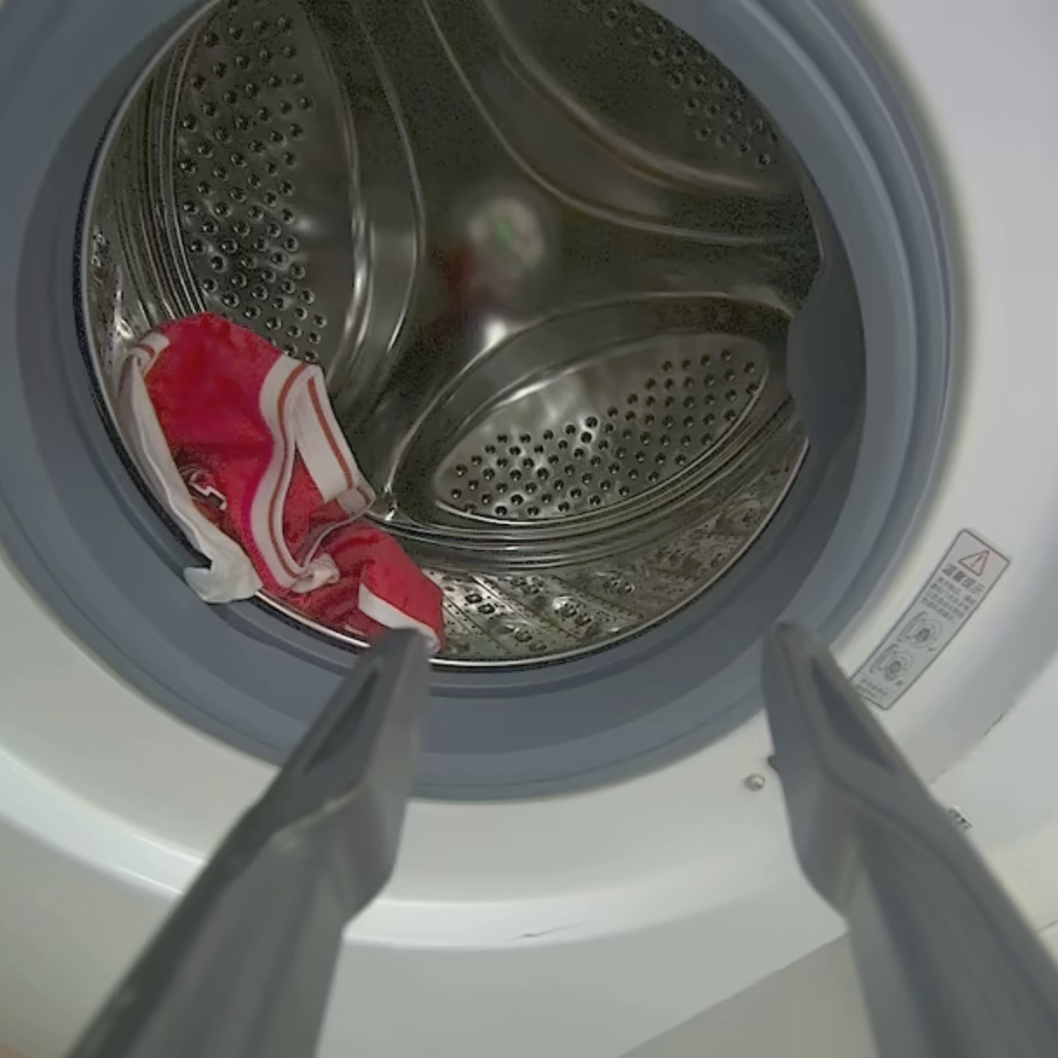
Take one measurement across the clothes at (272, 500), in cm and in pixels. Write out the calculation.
True span: about 8.8 cm
Edge pixels: (193, 544), (353, 457)
Span in the image = sqrt((353 - 193)^2 + (544 - 457)^2) = 182 px
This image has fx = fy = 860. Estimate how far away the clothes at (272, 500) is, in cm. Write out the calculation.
Depth = focal length * true span / span in the image = 860 * 8.8 / 182 = 41.6 cm
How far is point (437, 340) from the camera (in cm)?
66.6
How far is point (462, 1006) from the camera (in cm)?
44.0
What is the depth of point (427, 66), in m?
0.560
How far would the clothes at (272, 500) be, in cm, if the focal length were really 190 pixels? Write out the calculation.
Depth = focal length * true span / span in the image = 190 * 8.8 / 182 = 9.2 cm
